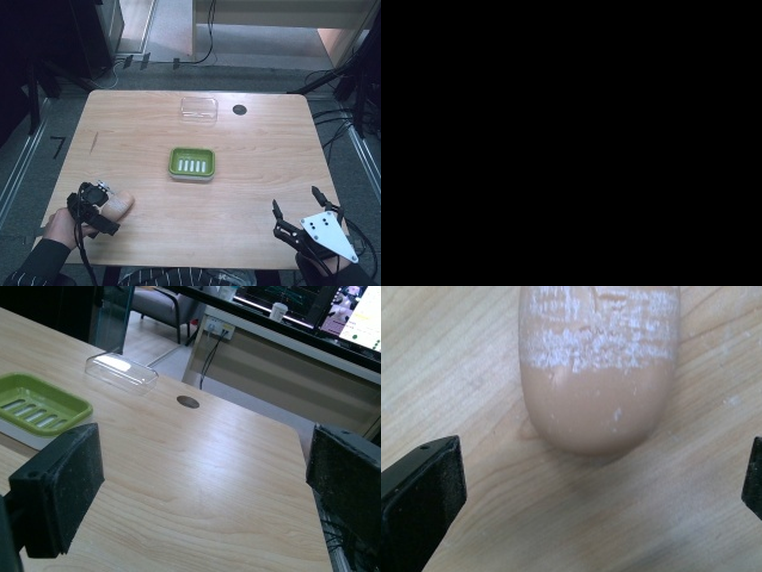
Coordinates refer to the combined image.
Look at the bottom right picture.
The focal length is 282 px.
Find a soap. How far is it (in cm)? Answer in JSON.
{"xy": [598, 364], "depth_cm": 9.2}
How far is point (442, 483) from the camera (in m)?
0.076
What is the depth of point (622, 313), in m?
0.090
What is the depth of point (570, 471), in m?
0.126
